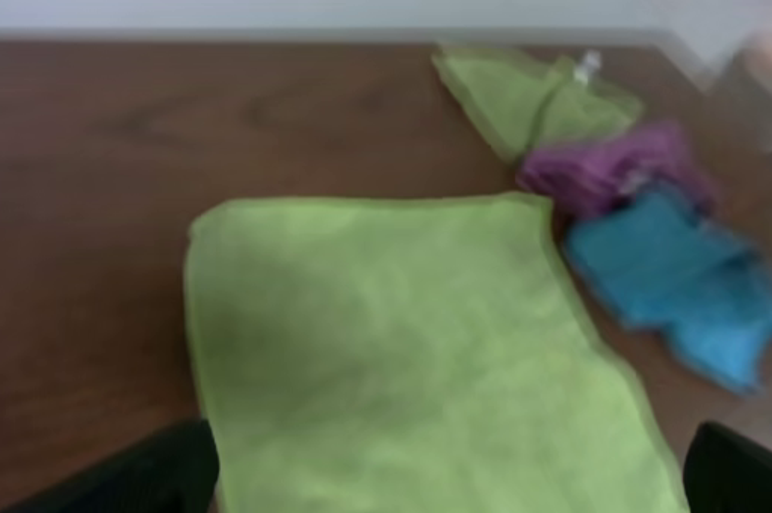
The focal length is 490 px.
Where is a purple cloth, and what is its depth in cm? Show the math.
Pixel: (588, 174)
Edges: (518, 174), (695, 167)
Size in pixels = sqrt((695 - 518)^2 + (174 - 167)^2) = 177 px
True size ≈ 15.9 cm
Distance from the camera = focal length * true size / size in pixels = 490 * 15.9 / 177 = 44.0 cm
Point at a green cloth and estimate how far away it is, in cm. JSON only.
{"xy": [428, 412], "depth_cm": 32.4}
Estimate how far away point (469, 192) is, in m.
0.453
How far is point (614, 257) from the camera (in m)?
0.417
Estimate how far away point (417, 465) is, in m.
0.302
